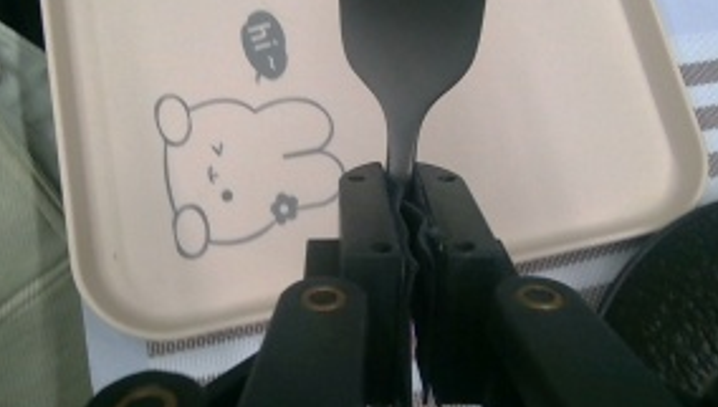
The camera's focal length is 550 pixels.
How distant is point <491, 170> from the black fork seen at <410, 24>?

~6.5 inches

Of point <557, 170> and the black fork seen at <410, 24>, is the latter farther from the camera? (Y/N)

N

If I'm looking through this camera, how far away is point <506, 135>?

~9.7 inches

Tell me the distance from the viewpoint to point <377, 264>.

~2.9 inches

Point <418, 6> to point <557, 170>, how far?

~7.1 inches

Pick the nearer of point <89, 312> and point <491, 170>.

Point <89, 312>

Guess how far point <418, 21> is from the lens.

~3.4 inches

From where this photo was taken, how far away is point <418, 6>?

~3.3 inches

